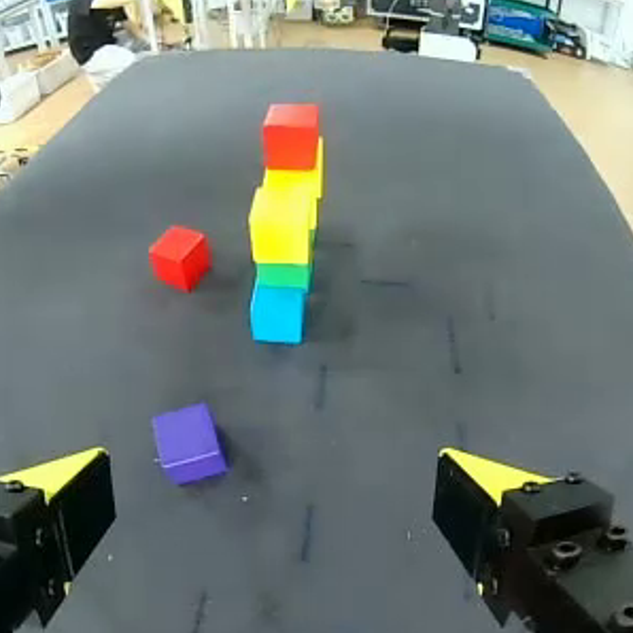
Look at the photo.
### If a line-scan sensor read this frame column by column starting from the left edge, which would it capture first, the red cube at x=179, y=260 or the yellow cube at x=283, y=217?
The red cube

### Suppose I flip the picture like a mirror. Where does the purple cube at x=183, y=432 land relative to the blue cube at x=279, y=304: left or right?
Right

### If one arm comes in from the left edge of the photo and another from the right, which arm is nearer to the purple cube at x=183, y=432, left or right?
Left

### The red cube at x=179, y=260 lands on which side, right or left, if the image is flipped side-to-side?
Right

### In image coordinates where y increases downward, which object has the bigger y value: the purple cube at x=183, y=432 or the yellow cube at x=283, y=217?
The purple cube

